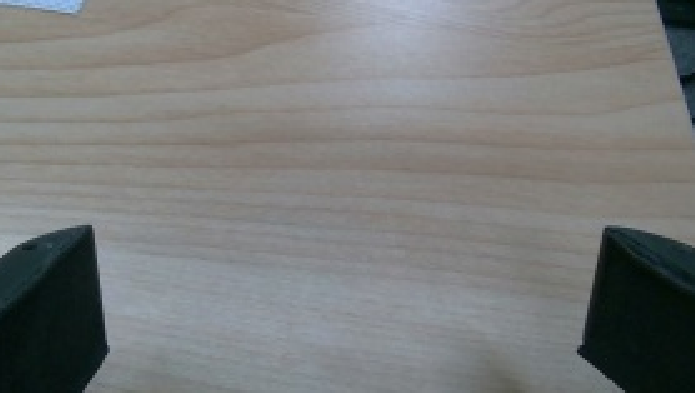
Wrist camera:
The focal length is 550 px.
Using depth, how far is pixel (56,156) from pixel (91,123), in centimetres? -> 1.3 centimetres.
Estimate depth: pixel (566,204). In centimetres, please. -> 14.1 centimetres.
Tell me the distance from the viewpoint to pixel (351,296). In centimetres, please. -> 12.1 centimetres.
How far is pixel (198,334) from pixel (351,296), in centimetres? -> 3.4 centimetres.
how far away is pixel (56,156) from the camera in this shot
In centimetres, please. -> 13.3 centimetres.
